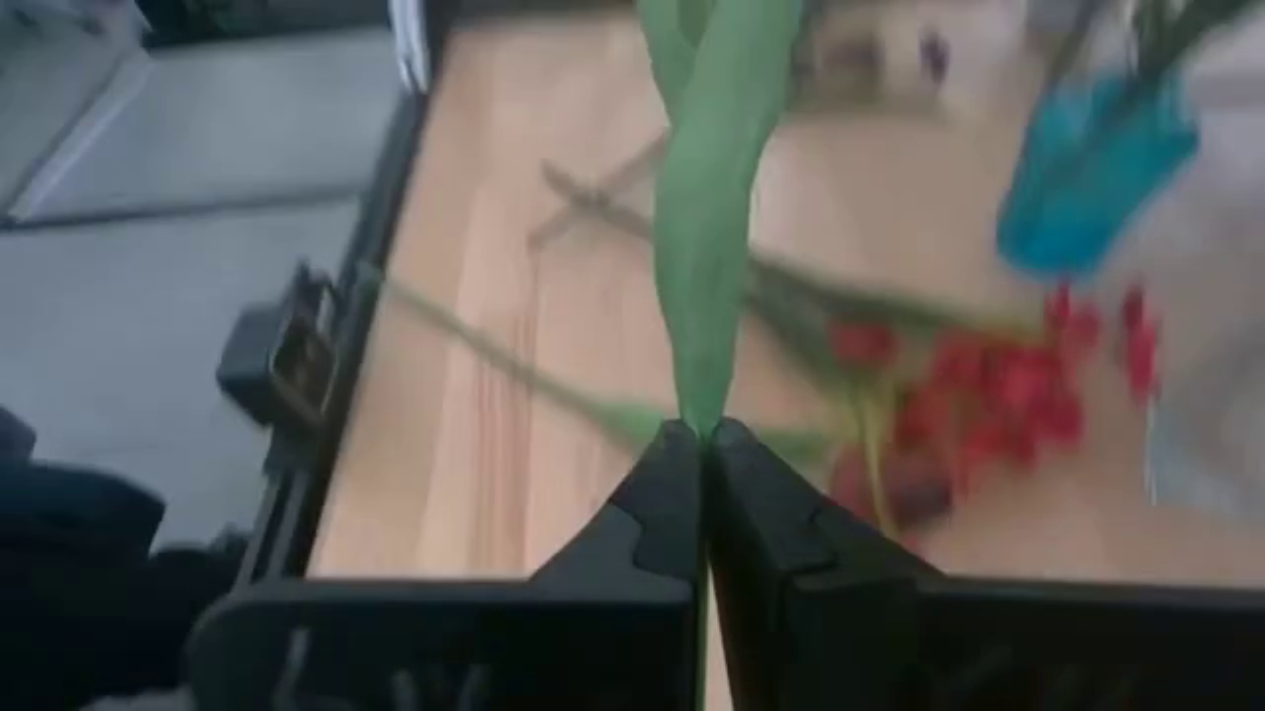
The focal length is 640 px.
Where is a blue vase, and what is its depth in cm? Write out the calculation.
Location: (1070, 206)
Endpoints: (1032, 119), (1135, 208)
Span in pixels = sqrt((1135 - 1032)**2 + (208 - 119)**2) = 136 px
Physical span ~ 6.5 cm
Distance from the camera = focal length * physical span / span in pixels = 640 * 6.5 / 136 = 30.6 cm
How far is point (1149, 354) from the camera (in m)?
0.30
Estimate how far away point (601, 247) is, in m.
0.38
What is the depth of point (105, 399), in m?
1.34
